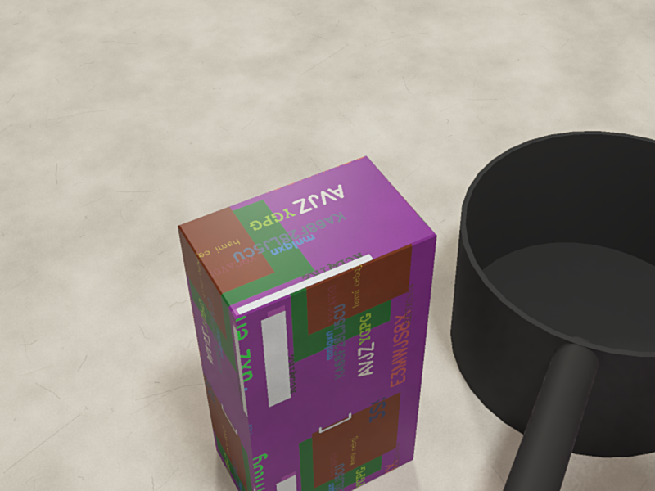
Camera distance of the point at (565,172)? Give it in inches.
23.3
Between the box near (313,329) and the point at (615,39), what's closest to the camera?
box near (313,329)
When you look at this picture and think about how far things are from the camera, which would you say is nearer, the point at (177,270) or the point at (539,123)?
point at (177,270)
